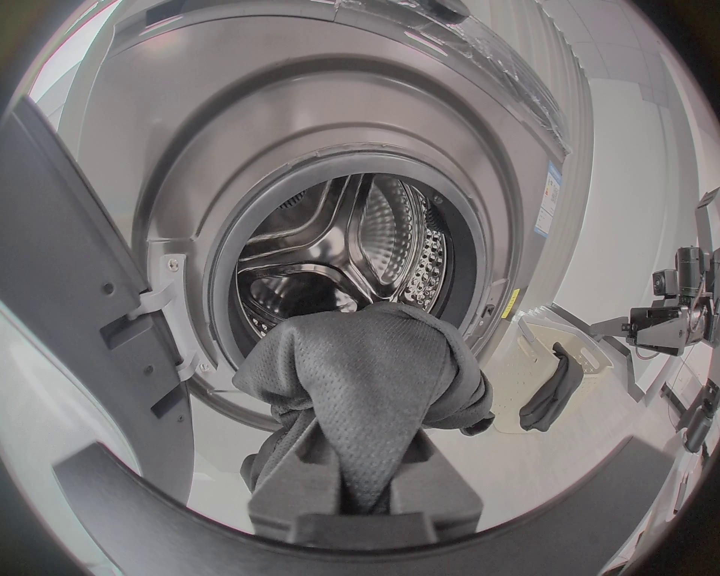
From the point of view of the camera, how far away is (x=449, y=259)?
275 millimetres

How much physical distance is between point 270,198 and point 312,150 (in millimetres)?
45

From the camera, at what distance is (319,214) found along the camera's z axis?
400 millimetres

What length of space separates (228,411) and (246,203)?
25.3cm

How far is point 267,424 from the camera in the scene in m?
0.231

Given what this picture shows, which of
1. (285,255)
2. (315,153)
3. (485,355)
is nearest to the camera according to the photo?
(315,153)

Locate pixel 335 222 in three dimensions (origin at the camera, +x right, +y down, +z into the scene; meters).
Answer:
(-0.053, -0.144, 0.413)

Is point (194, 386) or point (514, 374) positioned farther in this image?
point (514, 374)

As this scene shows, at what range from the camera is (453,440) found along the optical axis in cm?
47.0

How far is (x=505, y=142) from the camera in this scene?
0.472 ft

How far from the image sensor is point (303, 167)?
0.119 meters

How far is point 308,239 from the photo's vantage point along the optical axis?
41.8cm

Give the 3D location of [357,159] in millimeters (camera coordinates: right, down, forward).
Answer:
(-1, -94, 126)

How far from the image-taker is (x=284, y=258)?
42.6 cm

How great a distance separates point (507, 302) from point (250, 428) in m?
0.440

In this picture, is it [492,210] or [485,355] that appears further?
[485,355]

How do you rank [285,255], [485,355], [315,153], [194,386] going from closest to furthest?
1. [315,153]
2. [194,386]
3. [485,355]
4. [285,255]

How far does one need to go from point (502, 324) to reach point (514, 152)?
0.884 ft

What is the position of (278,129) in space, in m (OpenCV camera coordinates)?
(-0.055, -0.108, 0.104)

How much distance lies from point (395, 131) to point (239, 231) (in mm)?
142

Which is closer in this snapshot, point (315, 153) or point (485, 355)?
point (315, 153)

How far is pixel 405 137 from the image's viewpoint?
0.130m

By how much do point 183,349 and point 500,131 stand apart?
383 millimetres
